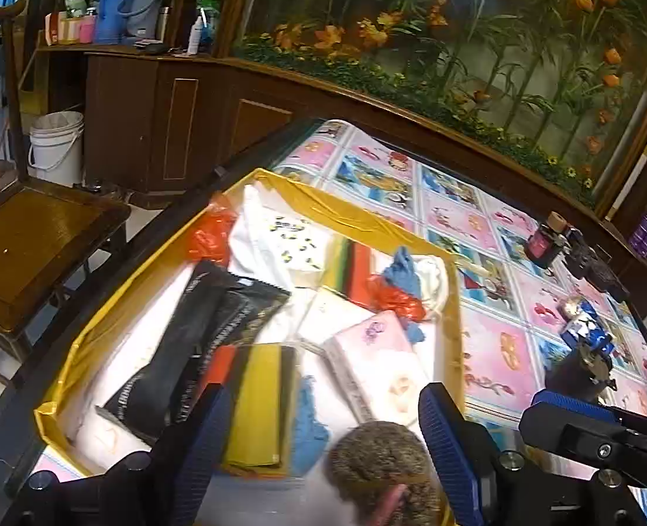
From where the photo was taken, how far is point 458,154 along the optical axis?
4.315 feet

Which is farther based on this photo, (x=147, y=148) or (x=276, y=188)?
(x=147, y=148)

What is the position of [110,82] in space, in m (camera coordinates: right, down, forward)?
(-0.892, -0.788, 1.195)

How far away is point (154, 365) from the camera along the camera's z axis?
0.170m

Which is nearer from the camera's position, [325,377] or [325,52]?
[325,377]

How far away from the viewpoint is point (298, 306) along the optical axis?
0.287 metres

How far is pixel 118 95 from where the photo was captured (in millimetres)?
1223

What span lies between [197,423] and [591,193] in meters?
1.759

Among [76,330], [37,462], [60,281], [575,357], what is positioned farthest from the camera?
[60,281]

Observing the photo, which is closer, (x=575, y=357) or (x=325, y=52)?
(x=575, y=357)

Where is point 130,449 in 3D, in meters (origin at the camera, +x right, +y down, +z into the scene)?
(-0.108, 0.100, 0.159)

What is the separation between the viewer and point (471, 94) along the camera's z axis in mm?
1255

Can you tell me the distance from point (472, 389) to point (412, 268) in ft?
0.391

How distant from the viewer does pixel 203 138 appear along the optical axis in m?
1.470

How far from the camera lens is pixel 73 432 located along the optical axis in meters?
0.145

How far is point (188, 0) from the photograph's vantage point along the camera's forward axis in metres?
1.139

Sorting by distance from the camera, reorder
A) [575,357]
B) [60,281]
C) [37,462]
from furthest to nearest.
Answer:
1. [60,281]
2. [575,357]
3. [37,462]

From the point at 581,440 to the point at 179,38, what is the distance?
168.3cm

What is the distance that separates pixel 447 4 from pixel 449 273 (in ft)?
4.140

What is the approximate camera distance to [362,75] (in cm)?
128.0

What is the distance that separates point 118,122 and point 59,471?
1.556 meters

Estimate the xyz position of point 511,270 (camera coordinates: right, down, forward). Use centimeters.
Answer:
(27.7, 0.6, 48.2)

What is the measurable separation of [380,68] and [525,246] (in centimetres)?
103.4
